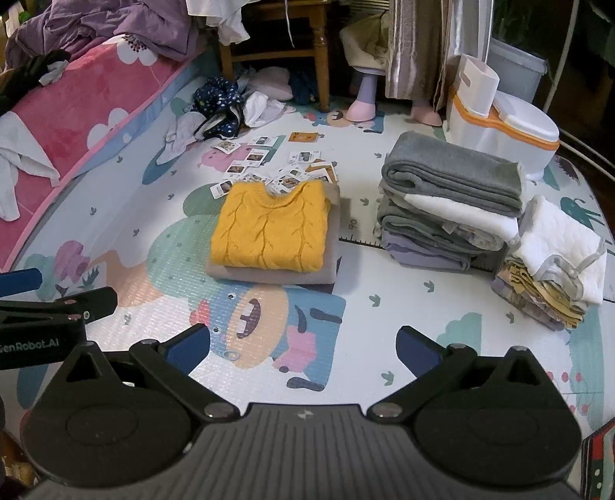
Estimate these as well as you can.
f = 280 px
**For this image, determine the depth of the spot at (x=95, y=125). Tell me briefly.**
Estimated at 23.3in.

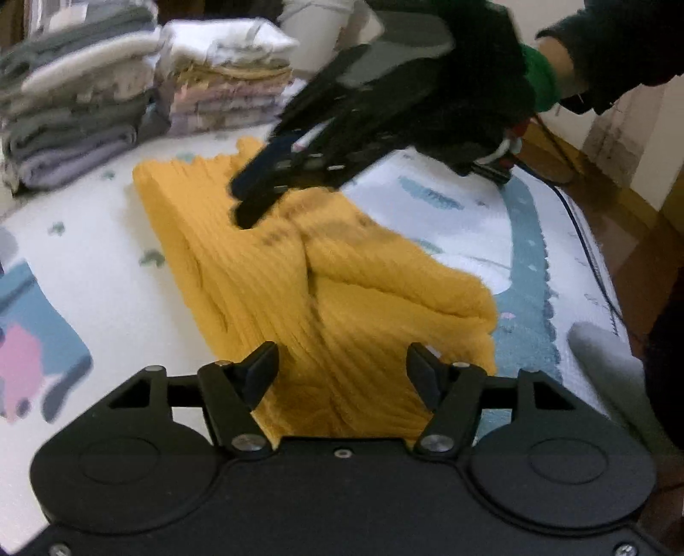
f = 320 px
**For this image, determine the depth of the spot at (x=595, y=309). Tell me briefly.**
Estimated at 13.5in.

